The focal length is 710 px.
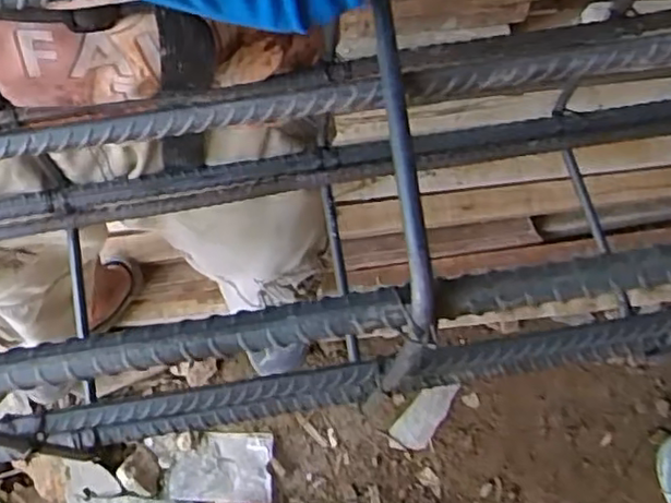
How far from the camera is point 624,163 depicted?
135.1 cm

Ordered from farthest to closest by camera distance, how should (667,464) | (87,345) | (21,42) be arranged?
(667,464) → (21,42) → (87,345)

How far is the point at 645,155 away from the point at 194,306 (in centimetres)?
85.4

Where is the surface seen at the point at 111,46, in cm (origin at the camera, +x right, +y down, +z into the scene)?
(-9.7, -8.9, 29.9)

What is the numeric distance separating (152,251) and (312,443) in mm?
443

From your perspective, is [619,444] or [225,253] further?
[619,444]

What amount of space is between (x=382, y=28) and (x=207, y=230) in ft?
0.965

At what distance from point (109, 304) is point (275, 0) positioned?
3.212ft

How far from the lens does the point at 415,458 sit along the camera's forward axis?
126.5 cm

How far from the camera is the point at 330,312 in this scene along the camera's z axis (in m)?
0.220

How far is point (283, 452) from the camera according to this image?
1.243 meters

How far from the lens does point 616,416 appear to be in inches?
52.60

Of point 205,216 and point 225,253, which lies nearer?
point 205,216

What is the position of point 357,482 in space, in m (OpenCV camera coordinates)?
(0.035, 0.404, 1.240)

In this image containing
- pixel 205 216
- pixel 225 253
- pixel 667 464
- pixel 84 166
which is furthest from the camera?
pixel 667 464

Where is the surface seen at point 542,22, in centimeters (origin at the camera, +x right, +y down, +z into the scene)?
(41.0, -45.8, 146.2)

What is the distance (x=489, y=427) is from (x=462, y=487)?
4.54 inches

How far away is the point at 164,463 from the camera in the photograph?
1.207 meters

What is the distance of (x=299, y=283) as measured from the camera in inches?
24.32

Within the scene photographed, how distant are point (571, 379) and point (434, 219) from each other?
41.0 cm

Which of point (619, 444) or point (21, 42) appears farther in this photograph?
point (619, 444)

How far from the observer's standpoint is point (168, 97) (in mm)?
353

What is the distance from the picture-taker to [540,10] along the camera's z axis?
4.794 ft
